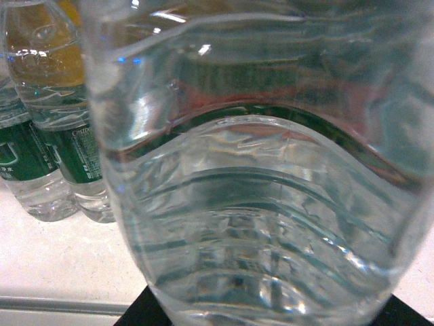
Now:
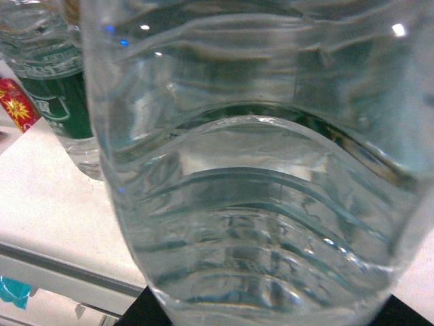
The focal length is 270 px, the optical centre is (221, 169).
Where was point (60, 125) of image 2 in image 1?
[9, 169]
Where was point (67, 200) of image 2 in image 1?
[17, 244]
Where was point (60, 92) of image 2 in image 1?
[8, 139]
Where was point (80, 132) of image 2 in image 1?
[31, 173]
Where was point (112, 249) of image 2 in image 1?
[64, 277]
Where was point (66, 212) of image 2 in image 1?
[16, 254]
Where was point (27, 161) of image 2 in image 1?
out of view
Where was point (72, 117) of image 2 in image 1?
[21, 160]
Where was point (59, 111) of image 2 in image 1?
[8, 156]
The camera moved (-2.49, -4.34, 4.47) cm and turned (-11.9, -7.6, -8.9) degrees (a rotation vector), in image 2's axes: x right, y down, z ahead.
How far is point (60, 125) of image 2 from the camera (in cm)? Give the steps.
Same point in image 1: (9, 169)
Lens distortion: small
Corrected for the turn = (9, 169) rotated by (11.9, 7.6, 8.9) degrees = (63, 86)
Shift in y = 86 − 125 = -39 px
Pixels from centre = 86 − 169 = -83 px
Depth = (focal length × move down − pixels from centre × move ahead) ÷ shift = (270 × (-4.34) − (-83) × 4.47) ÷ (-39) = (-1171.8 − (-371.01)) ÷ (-39) = -800.79 ÷ (-39) = 20.5 cm
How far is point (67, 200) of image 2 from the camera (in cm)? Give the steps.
Same point in image 1: (17, 244)
Lens distortion: small
Corrected for the turn = (17, 244) rotated by (11.9, 7.6, 8.9) degrees = (68, 156)
Shift in y = 156 − 200 = -44 px
Pixels from centre = 156 − 169 = -13 px
Depth = (focal length × move down − pixels from centre × move ahead) ÷ shift = (270 × (-4.34) − (-13) × 4.47) ÷ (-44) = (-1171.8 − (-58.11)) ÷ (-44) = -1113.69 ÷ (-44) = 25.3 cm
